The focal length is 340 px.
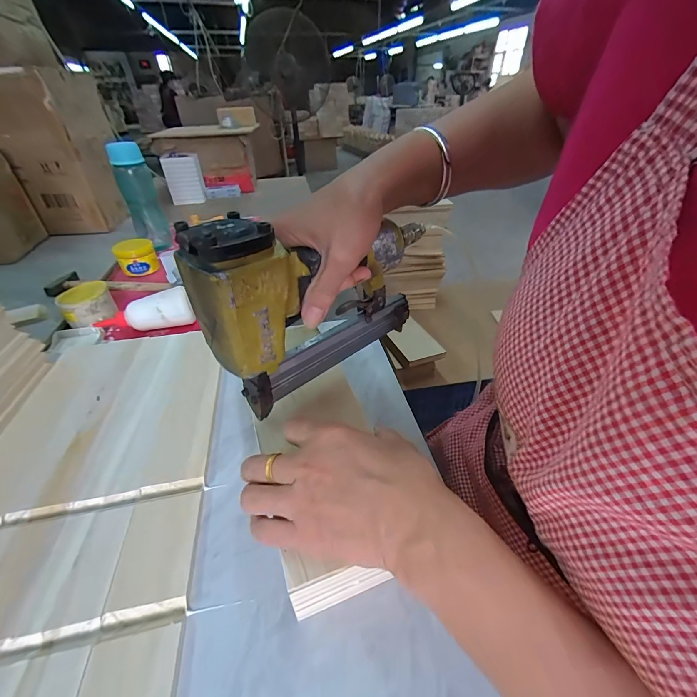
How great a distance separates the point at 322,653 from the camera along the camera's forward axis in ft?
0.76

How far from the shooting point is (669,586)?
11.7cm

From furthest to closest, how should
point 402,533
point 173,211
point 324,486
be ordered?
point 173,211 > point 324,486 > point 402,533

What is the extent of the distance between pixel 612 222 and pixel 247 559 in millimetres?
331

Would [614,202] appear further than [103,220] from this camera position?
No

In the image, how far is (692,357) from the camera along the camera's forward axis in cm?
10.0

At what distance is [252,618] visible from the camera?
0.802 feet

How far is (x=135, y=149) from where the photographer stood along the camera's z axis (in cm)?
78.7

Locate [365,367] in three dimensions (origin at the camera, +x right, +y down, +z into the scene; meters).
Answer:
(0.023, 0.025, 0.447)

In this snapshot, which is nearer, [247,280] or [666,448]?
[666,448]

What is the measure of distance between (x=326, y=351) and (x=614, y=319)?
22.7cm

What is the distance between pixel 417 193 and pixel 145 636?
0.39 meters

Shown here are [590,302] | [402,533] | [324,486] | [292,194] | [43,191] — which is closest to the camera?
[590,302]

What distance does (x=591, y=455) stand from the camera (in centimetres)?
13.1

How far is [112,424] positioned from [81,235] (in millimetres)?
865

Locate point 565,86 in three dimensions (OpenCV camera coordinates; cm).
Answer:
(13.2, -15.9, 20.4)

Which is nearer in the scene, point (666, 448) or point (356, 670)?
point (666, 448)

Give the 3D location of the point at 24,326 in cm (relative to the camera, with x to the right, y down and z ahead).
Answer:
(-55.0, -3.8, 56.9)

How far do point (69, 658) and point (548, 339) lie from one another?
1.180ft

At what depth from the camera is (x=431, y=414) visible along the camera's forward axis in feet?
3.02

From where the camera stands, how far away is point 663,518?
0.11m

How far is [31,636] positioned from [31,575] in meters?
0.05

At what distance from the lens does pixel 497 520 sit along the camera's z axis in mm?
297
